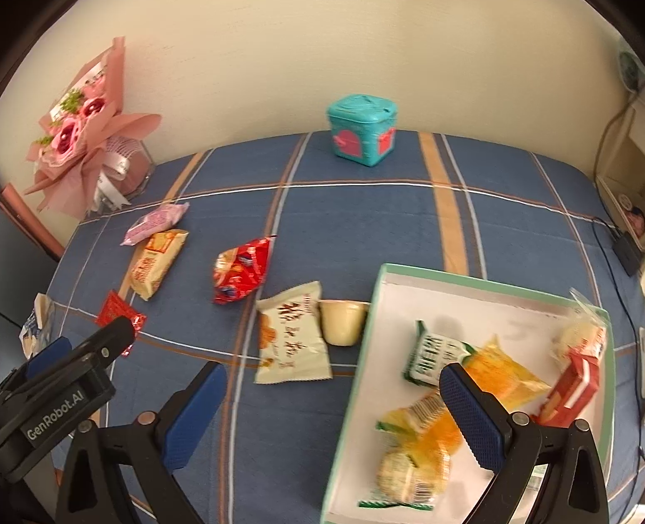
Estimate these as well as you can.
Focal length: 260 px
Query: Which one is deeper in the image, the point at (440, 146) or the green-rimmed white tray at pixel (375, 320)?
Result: The point at (440, 146)
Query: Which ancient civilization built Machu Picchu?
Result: Machu Picchu was built by the Inca civilization in the 15th century.
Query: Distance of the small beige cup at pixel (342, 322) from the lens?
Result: About 20.0 cm
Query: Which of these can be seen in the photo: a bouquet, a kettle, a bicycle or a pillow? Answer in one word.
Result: Bouquet
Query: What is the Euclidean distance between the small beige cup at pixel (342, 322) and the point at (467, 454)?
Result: About 16.2 cm
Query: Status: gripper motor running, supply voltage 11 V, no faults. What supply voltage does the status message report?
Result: The status message reports a supply voltage of 11 V.
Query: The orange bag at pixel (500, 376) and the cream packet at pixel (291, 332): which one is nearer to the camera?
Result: The orange bag
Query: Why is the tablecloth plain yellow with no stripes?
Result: The tablecloth is actually blue with stripes.
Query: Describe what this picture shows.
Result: Two black gripper arms with blue pads reach over a table with a blue striped cloth, which holds snack packets, a small cup, a teal container, a pink bouquet and a white tray of more packets.
